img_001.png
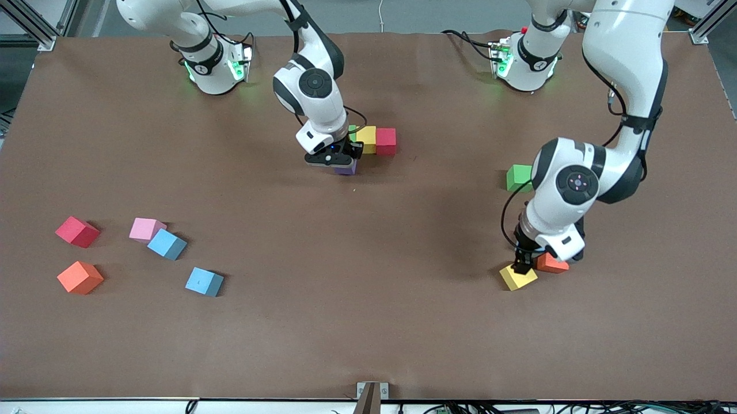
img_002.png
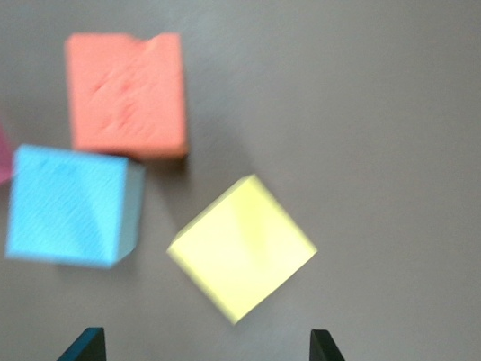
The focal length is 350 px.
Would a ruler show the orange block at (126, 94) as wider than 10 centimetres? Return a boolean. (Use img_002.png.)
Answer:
false
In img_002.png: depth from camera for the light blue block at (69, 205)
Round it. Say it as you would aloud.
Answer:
nineteen centimetres
